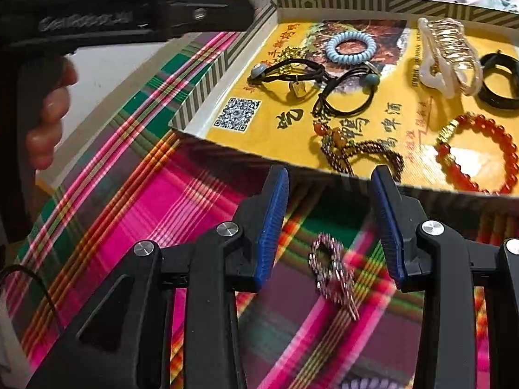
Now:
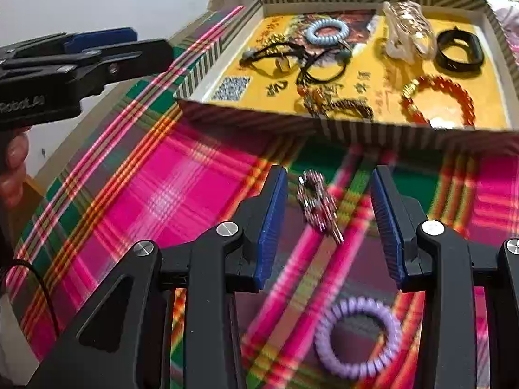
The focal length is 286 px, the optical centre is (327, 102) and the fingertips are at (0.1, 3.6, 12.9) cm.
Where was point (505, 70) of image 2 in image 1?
out of view
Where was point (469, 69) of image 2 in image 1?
[513, 106]
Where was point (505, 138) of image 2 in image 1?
out of view
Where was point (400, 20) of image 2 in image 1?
[440, 43]
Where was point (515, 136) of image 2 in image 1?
out of view
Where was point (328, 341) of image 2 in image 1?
out of view
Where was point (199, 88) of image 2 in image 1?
[200, 112]
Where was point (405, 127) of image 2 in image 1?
[445, 193]
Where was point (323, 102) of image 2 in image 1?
[344, 144]
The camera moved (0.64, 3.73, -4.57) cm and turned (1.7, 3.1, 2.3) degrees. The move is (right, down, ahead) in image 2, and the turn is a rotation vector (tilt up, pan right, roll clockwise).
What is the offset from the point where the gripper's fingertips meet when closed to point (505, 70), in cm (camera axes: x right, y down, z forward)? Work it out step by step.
Match in image 1: out of view, so can't triangulate
Depth: about 25.3 cm
Right of the camera: about 18.5 cm
Down from the camera: about -3.4 cm
Offset = (right, down, depth) - fingertips = (18.5, -3.4, 25.3) - (0.1, 3.6, 12.9) = (18.4, -7.0, 12.4) cm
Would closing now pinch that exact spot? no
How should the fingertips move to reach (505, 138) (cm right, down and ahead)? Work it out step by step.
Match in image 1: out of view, so can't triangulate
Depth: about 18.5 cm
Right of the camera: about 13.5 cm
Down from the camera: about 2.7 cm
Offset = (right, down, depth) - fingertips = (13.5, 2.7, 18.5) - (0.1, 3.6, 12.9) = (13.4, -0.9, 5.6) cm
Would closing now pinch that exact spot? no
